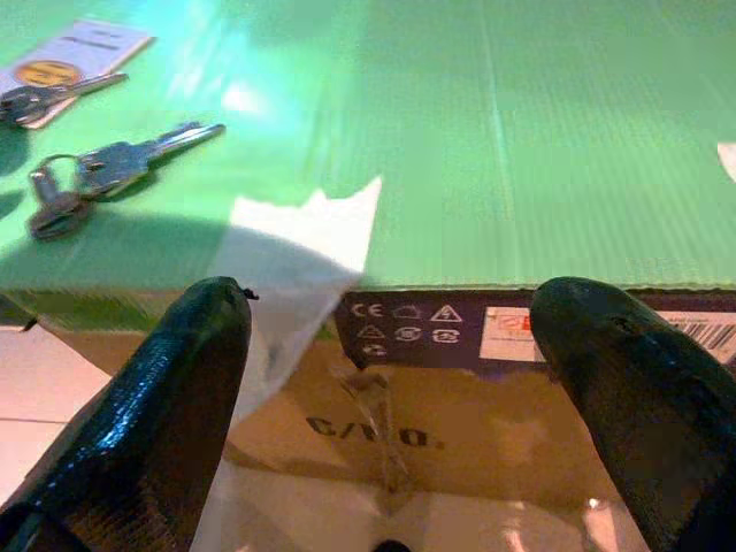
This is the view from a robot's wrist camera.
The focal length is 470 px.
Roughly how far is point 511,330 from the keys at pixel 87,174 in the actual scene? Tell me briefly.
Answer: distance from point 511,330 to the keys at pixel 87,174 is roughly 0.149m
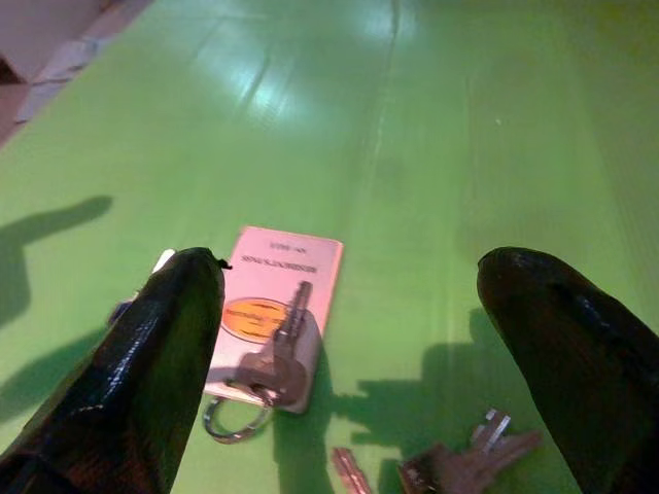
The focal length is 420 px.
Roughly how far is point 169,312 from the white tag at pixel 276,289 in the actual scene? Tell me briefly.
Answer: distance from point 169,312 to the white tag at pixel 276,289 is roughly 0.111m
